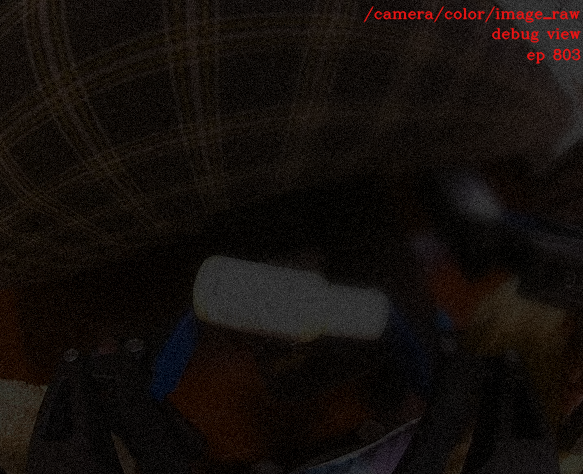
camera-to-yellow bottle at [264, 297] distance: 89mm
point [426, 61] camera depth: 69mm
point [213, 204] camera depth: 146mm
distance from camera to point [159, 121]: 69mm
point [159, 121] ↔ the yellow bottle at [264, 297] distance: 72mm
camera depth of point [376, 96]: 86mm
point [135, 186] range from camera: 98mm
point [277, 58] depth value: 60mm
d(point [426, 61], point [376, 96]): 27mm
